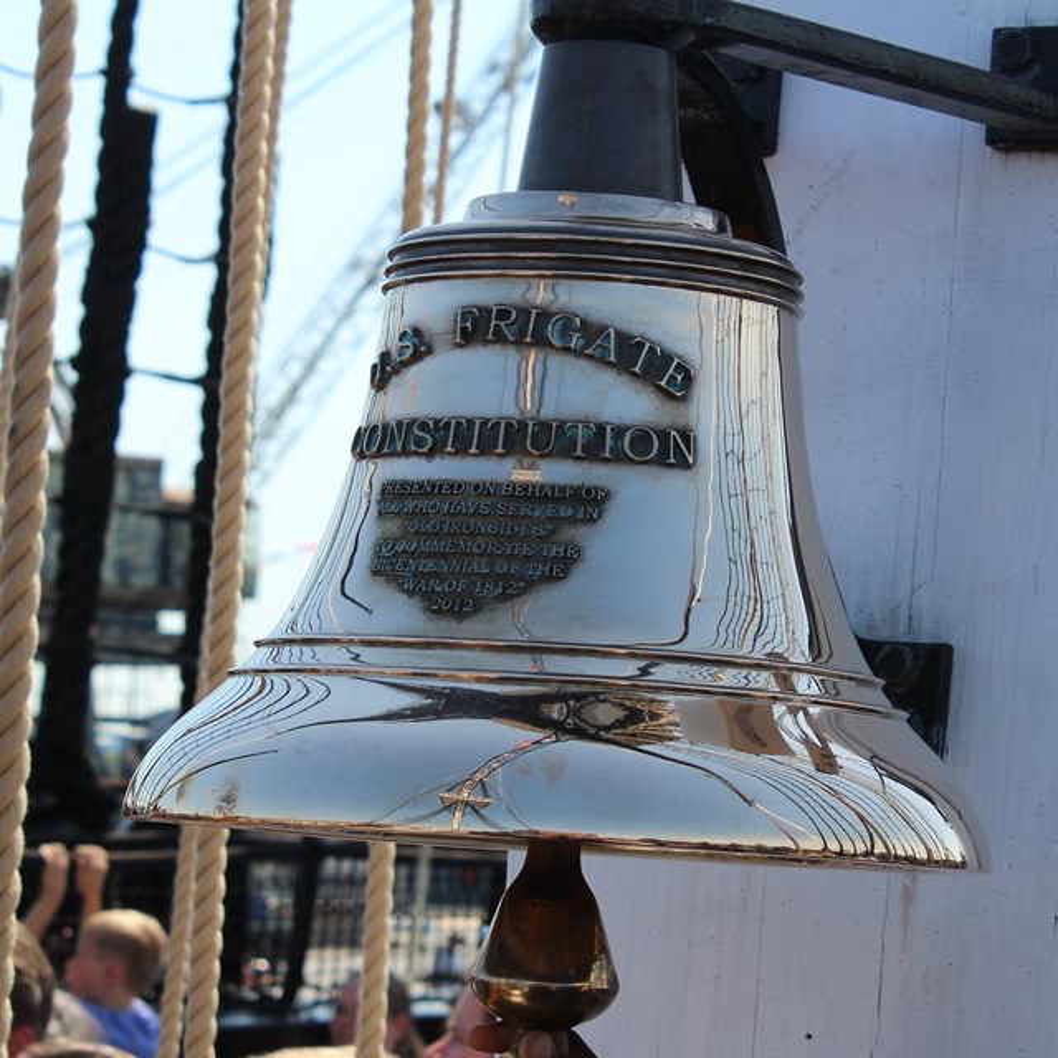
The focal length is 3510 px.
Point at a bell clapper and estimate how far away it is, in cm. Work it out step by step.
Location: (546, 946)
Edge pixels: (539, 1029), (556, 840)
Apparent size = √((556 − 539)² + (1029 − 840)²) = 190 px
Real size ≈ 9.8 cm
Distance from the camera = focal length × real size ÷ apparent size = 3510 × 9.8 ÷ 190 = 181.0 cm
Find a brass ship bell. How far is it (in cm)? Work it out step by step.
Location: (576, 551)
Edge pixels: (589, 974), (629, 48)
Apparent size = √((629 − 589)² + (974 − 48)²) = 927 px
Real size ≈ 45.9 cm
Distance from the camera = focal length × real size ÷ apparent size = 3510 × 45.9 ÷ 927 = 173.8 cm
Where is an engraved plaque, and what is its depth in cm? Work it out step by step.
Location: (480, 538)
Edge pixels: (374, 551), (599, 519)
Apparent size = √((599 − 374)² + (551 − 519)²) = 227 px
Real size ≈ 11.2 cm
Distance from the camera = focal length × real size ÷ apparent size = 3510 × 11.2 ÷ 227 = 173.2 cm
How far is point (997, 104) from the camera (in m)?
2.007
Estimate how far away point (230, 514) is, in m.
2.210
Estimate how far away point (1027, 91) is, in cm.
202.7
